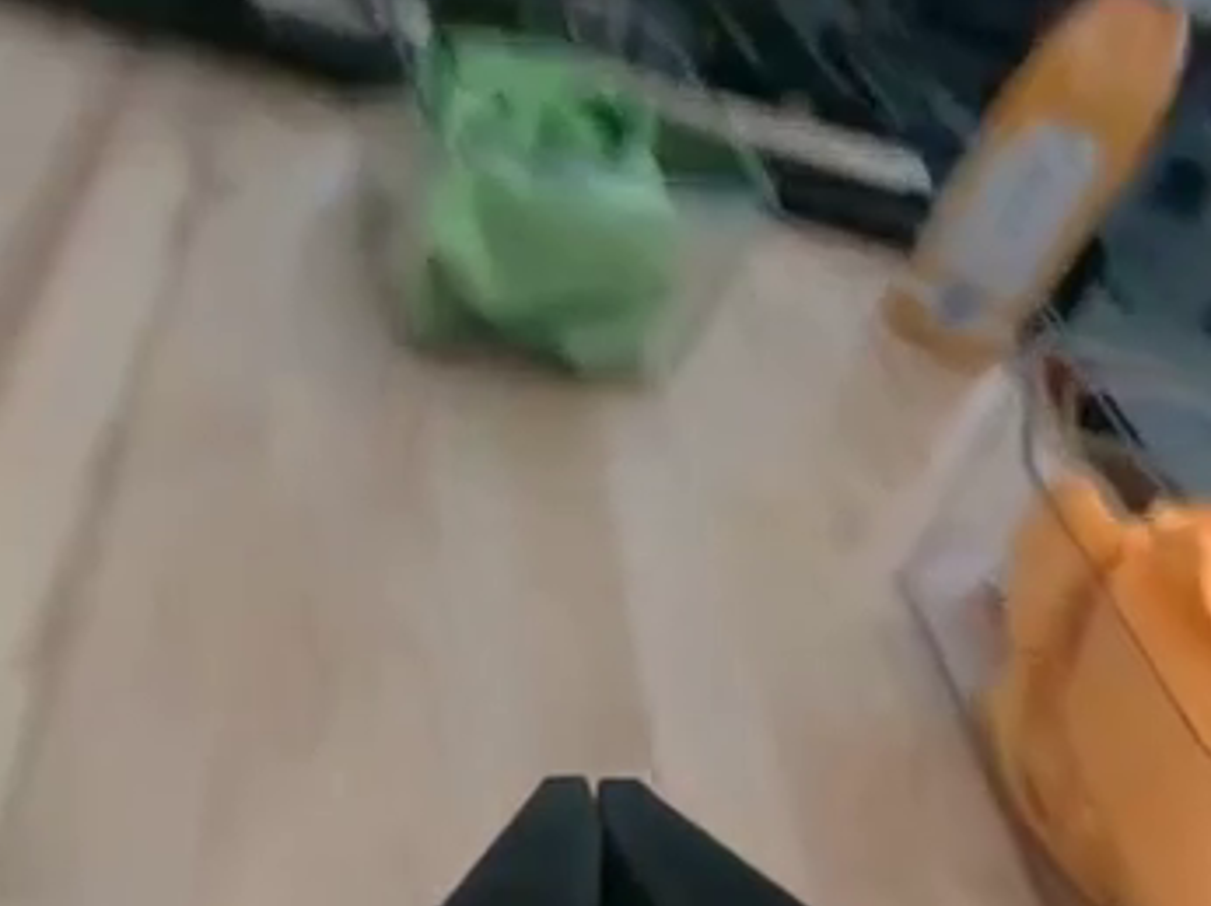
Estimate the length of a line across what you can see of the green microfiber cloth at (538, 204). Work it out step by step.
Real span ≈ 10.4 cm
Edge pixels: (426, 199), (677, 211)
Span in the image = sqrt((677 - 426)^2 + (211 - 199)^2) = 251 px
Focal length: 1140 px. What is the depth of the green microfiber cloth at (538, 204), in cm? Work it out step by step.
Depth = focal length * real span / span in the image = 1140 * 10.4 / 251 = 47.2 cm
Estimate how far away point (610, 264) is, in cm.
47.5
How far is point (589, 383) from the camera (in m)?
0.514
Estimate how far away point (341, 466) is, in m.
0.424
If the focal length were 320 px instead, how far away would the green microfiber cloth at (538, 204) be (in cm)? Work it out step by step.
Depth = focal length * real span / span in the image = 320 * 10.4 / 251 = 13.3 cm
